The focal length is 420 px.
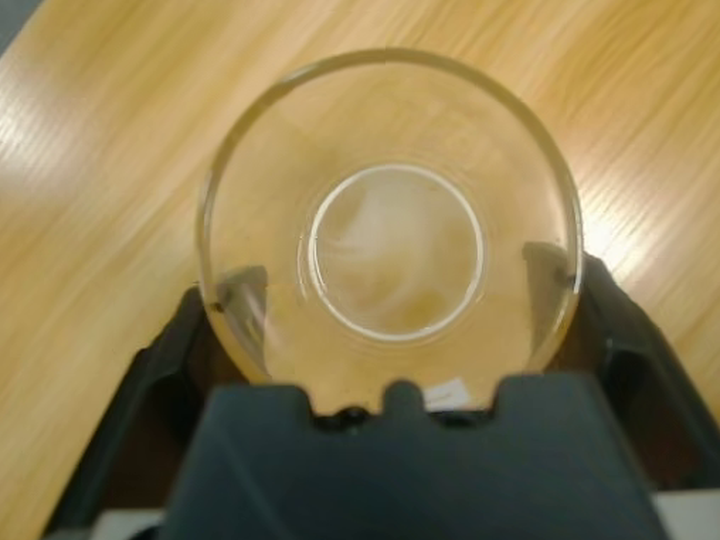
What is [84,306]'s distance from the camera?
0.547ft

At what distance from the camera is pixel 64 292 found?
0.17 m

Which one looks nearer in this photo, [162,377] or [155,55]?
[162,377]

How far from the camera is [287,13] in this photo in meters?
0.15

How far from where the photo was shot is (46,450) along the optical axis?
172 millimetres

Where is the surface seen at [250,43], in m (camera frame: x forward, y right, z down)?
(0.156, -0.039, -0.080)

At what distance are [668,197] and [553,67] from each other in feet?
0.21

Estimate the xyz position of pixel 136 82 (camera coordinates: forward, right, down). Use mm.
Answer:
(160, -79, -67)

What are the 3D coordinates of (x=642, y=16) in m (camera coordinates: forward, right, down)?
(0.145, 0.101, -0.091)

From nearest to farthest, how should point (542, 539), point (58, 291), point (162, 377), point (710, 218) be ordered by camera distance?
point (542, 539), point (162, 377), point (710, 218), point (58, 291)

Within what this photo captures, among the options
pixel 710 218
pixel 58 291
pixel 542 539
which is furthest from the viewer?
pixel 58 291

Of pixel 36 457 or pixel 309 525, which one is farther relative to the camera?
pixel 36 457

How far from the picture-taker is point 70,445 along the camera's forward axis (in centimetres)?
17.1

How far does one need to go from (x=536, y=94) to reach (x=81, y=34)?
0.538 ft

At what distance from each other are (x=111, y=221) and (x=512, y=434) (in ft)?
0.54

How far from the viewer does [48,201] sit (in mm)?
165

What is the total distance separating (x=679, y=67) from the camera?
0.14 meters

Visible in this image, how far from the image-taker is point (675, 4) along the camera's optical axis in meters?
0.14

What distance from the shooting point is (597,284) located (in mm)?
93

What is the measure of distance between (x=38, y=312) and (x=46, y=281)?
12 mm

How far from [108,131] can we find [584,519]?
0.600 ft

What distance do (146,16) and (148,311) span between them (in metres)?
0.10
